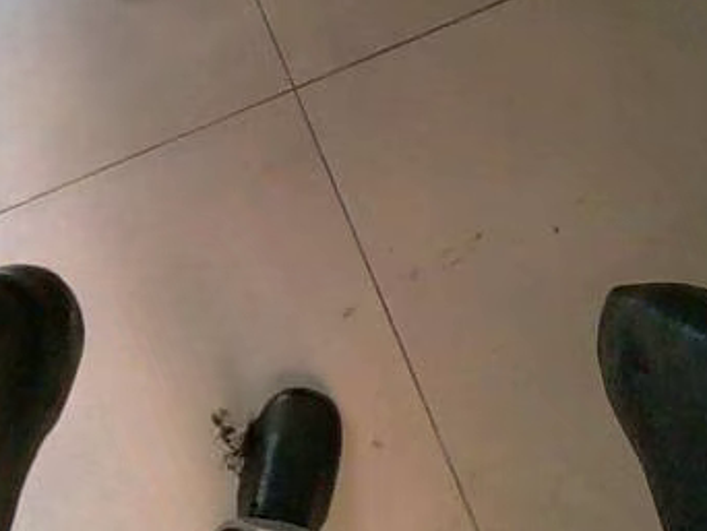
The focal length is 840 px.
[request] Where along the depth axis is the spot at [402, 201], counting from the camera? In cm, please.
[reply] 67cm
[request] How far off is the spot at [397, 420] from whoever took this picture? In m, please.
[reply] 0.66m
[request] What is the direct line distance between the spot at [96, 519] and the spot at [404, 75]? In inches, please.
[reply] 17in
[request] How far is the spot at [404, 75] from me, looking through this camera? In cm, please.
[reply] 67cm
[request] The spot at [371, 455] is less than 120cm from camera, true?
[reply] yes
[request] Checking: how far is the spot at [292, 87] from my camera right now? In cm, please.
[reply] 67cm
